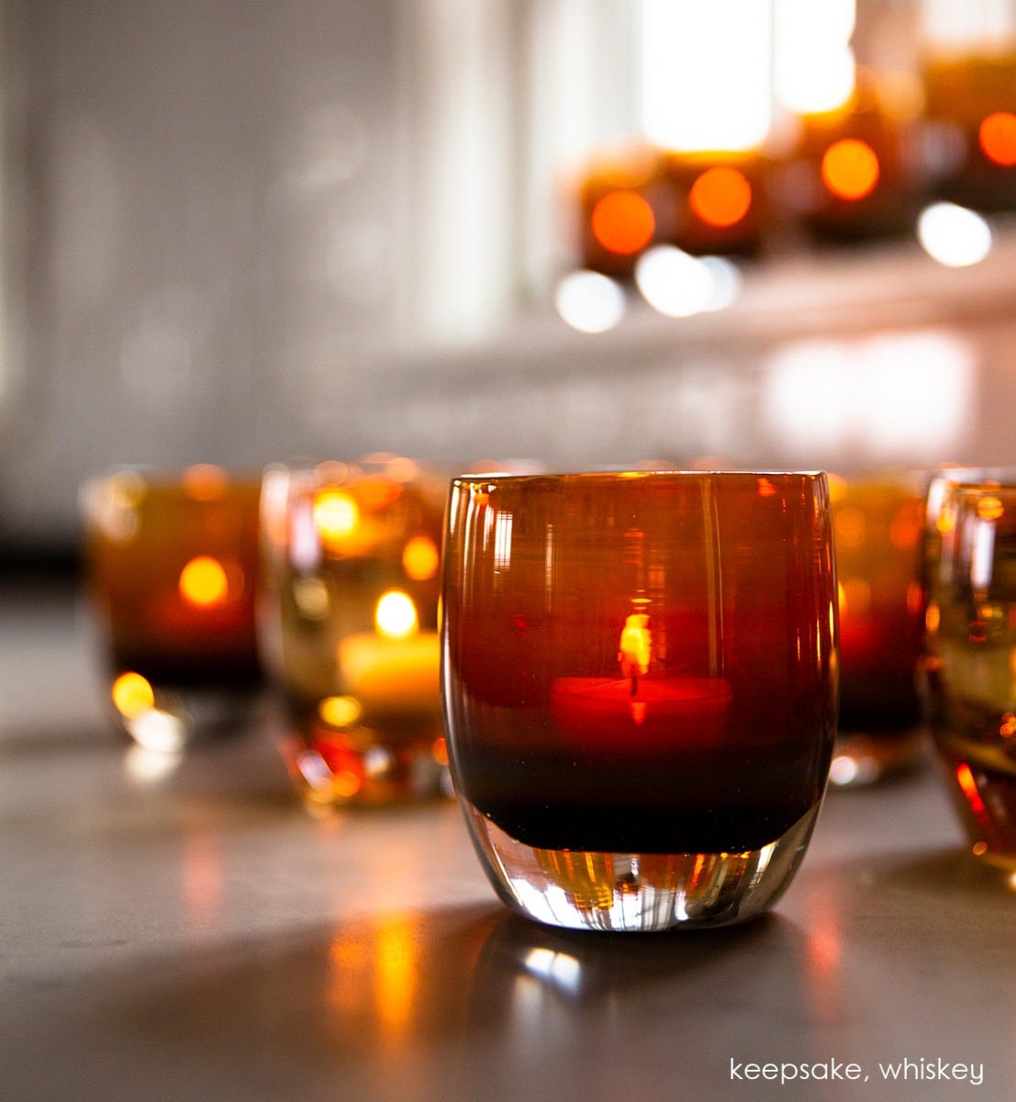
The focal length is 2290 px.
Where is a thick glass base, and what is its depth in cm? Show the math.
Location: (637, 880)
Edges: (492, 880), (786, 882)
Apparent size = √((786 − 492)² + (882 − 880)²) = 294 px
Real size ≈ 6.1 cm
Distance = focal length × real size ÷ apparent size = 2290 × 6.1 ÷ 294 = 47.5 cm
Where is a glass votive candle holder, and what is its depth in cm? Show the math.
Location: (641, 690)
Edges: (637, 927), (641, 472)
Apparent size = √((641 − 637)² + (927 − 472)²) = 455 px
Real size ≈ 9.4 cm
Distance = focal length × real size ÷ apparent size = 2290 × 9.4 ÷ 455 = 47.3 cm
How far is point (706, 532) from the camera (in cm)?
46.7
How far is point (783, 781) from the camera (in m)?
0.473
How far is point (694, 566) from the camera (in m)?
0.467
